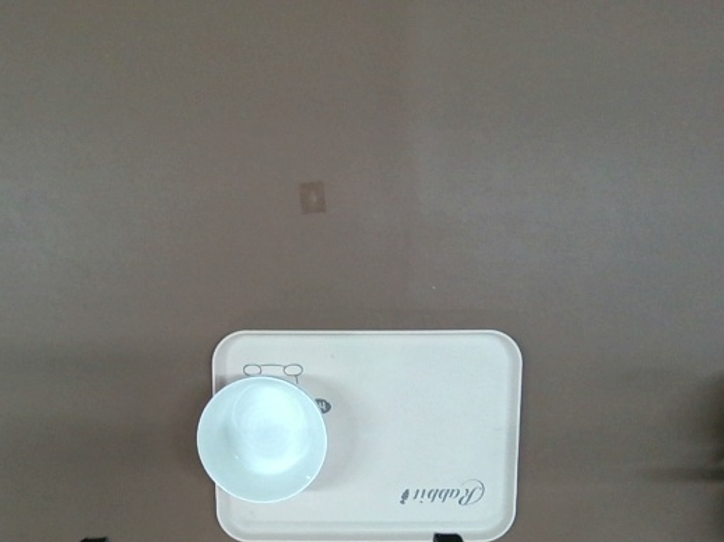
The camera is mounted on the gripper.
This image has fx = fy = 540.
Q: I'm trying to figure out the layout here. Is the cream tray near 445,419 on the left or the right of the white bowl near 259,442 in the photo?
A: right
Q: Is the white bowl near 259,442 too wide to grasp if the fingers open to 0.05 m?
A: yes
